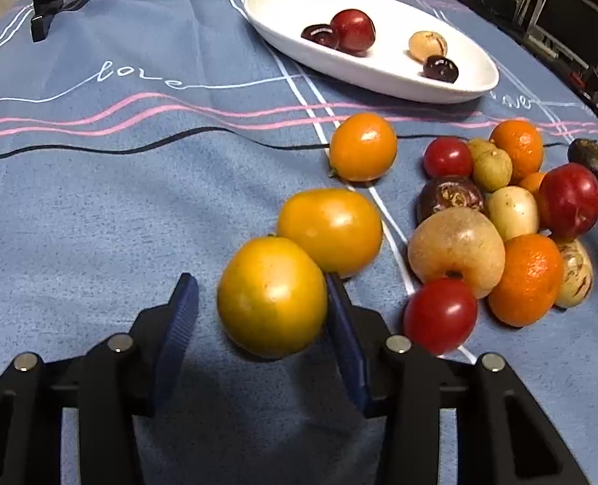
- larger camera distance point (x=320, y=31) or point (x=376, y=431): point (x=320, y=31)
- point (x=433, y=117) depth (from camera): 0.230 m
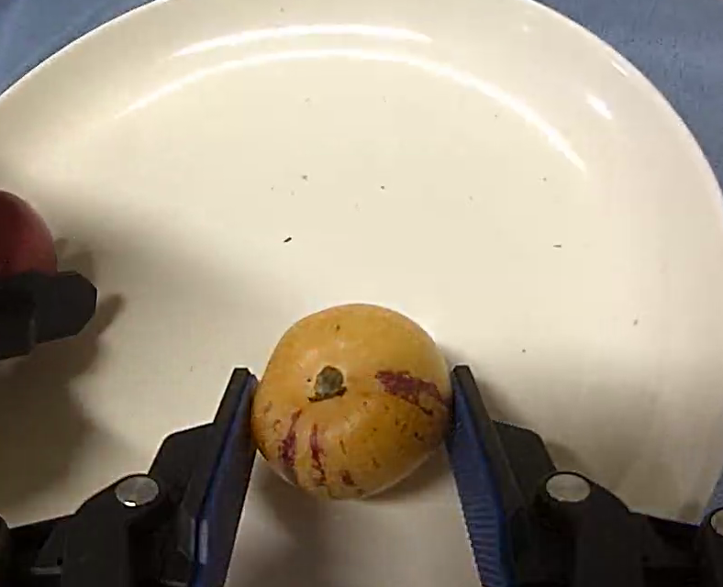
- larger camera distance point (x=557, y=79) or point (x=661, y=134): point (x=557, y=79)
- point (x=686, y=160) depth (from camera): 0.125 m
